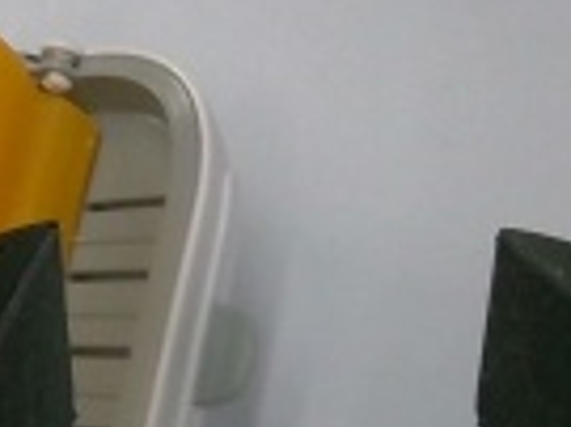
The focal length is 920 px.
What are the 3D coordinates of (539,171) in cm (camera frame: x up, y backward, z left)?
(1.0, -24.6, -6.5)

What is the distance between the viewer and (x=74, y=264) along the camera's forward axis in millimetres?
198

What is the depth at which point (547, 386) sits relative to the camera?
98mm

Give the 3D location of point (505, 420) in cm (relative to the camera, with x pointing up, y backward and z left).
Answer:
(-2.4, -10.8, -2.6)

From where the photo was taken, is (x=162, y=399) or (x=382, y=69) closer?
(x=162, y=399)

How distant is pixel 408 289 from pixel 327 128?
0.05 m

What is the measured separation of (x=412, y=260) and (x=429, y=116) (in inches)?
1.66

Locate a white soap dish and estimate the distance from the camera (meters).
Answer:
(154, 340), 0.178 meters

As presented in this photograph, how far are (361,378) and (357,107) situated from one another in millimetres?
75

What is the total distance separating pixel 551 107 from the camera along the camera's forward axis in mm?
254

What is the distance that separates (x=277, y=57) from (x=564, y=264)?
0.17m

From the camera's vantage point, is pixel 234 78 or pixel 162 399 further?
pixel 234 78

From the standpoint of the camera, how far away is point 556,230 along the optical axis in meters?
0.24

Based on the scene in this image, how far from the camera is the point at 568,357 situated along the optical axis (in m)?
0.10

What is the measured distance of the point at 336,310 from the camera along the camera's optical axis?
226 mm

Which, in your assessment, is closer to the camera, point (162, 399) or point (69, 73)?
point (162, 399)

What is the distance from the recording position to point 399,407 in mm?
216

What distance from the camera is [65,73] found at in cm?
20.7
